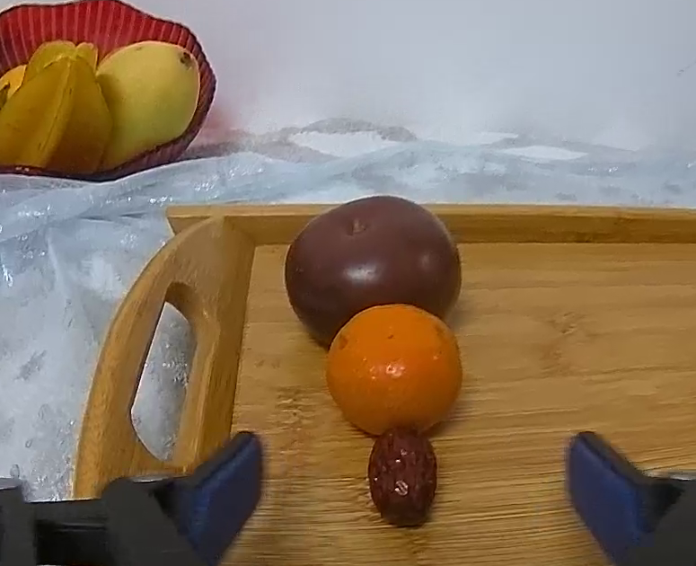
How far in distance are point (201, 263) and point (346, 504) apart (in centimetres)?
12.2

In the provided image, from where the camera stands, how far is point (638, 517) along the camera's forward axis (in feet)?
0.319

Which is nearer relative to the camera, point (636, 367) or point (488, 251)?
point (636, 367)

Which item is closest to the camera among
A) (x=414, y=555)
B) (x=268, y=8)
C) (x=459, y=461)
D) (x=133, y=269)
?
(x=414, y=555)

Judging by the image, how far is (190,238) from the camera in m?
0.276

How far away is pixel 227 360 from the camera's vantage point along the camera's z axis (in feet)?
0.791

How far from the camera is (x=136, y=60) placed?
1.401 feet

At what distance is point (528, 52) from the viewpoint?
2.021 feet

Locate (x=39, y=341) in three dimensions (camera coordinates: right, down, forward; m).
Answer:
(-0.133, 0.025, 0.267)

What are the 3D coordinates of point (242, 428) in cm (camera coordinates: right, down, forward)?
(-3.6, 4.8, 21.7)

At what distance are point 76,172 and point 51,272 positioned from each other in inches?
4.99

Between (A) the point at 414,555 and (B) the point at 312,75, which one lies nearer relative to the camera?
(A) the point at 414,555

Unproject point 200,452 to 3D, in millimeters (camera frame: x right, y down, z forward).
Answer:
(-45, 51, 194)

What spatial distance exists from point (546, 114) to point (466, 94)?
0.286ft

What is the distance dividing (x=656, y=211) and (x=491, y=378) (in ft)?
0.556

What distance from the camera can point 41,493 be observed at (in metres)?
0.191

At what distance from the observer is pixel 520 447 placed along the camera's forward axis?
207 mm

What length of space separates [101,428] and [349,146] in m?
0.410

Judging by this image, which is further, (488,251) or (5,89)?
(5,89)

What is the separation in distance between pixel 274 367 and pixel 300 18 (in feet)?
1.469

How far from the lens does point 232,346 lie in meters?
0.250

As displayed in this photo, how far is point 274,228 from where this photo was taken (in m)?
0.323

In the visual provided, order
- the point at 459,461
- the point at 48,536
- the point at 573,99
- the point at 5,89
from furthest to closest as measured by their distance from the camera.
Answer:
1. the point at 573,99
2. the point at 5,89
3. the point at 459,461
4. the point at 48,536
